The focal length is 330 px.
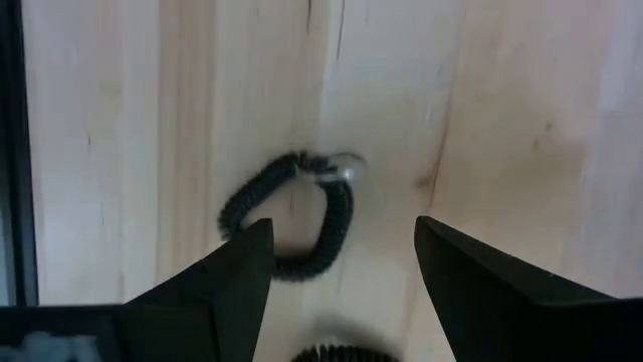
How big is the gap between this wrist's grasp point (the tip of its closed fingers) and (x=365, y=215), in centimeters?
1.7

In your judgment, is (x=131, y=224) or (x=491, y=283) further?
(x=131, y=224)

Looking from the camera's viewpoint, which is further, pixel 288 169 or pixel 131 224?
pixel 131 224

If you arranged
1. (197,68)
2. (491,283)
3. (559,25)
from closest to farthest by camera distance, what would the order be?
1. (491,283)
2. (559,25)
3. (197,68)

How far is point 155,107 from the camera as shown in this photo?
0.453ft

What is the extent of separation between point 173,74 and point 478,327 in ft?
0.449

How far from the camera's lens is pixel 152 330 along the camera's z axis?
0.042m

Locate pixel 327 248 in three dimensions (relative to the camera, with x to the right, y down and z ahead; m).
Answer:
(0.003, 0.027, 0.127)

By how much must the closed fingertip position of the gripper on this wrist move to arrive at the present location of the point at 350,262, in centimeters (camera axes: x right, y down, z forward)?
(0.1, 1.4, 1.9)

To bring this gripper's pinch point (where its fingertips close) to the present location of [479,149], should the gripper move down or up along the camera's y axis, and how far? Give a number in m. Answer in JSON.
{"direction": "up", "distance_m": 0.029}

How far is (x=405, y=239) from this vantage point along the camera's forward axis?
12.2cm

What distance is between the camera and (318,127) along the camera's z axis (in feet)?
0.405

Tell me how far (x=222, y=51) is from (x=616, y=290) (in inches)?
6.47

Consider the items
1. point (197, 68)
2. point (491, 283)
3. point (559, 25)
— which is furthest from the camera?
point (197, 68)

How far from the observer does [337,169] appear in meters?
0.123

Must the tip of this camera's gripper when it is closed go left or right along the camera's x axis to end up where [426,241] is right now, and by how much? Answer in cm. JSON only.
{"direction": "right", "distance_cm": 2.1}

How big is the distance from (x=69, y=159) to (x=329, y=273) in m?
0.131

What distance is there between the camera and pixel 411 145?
11.7cm

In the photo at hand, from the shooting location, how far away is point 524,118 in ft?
0.354

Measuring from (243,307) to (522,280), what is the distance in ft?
0.197

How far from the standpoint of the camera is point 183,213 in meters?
0.142

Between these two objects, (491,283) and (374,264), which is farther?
(374,264)

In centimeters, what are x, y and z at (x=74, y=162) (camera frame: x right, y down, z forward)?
(-11.5, -0.8, 15.2)

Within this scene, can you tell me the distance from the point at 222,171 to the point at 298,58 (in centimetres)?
5.4

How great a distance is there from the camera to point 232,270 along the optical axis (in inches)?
2.78

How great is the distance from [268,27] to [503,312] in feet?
0.379

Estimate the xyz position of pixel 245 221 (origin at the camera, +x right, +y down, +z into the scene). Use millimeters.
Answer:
(-31, 18, 136)
